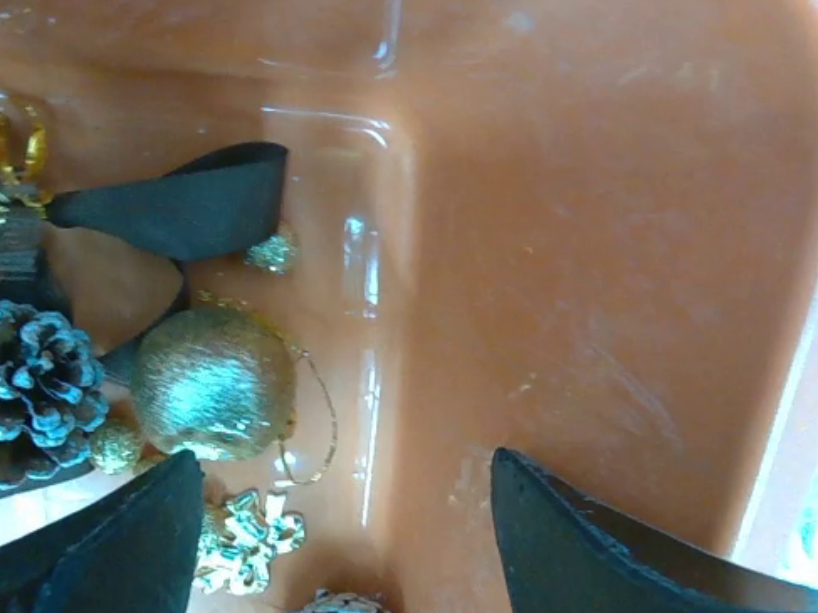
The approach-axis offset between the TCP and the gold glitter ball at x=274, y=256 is 4.8 centimetres.
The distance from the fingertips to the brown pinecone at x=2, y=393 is 7.3 centimetres.
